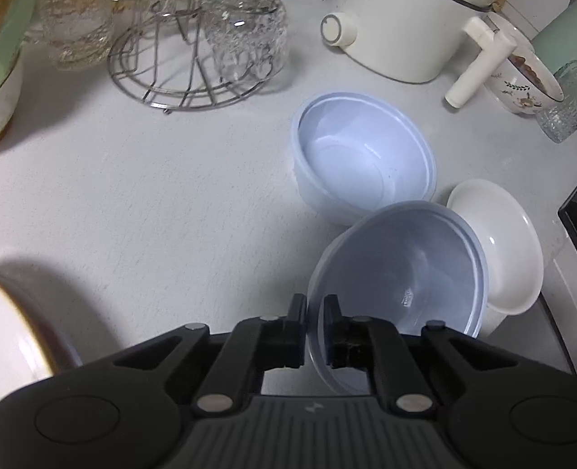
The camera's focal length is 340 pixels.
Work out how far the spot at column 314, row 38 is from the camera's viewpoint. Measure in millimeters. approximately 348 mm
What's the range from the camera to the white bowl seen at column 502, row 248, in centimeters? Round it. approximately 27 cm
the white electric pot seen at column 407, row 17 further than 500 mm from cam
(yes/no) no
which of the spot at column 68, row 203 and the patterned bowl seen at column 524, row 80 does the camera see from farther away the patterned bowl seen at column 524, row 80
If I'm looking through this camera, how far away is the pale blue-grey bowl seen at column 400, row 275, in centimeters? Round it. approximately 19 cm
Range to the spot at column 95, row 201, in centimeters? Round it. approximately 22 cm
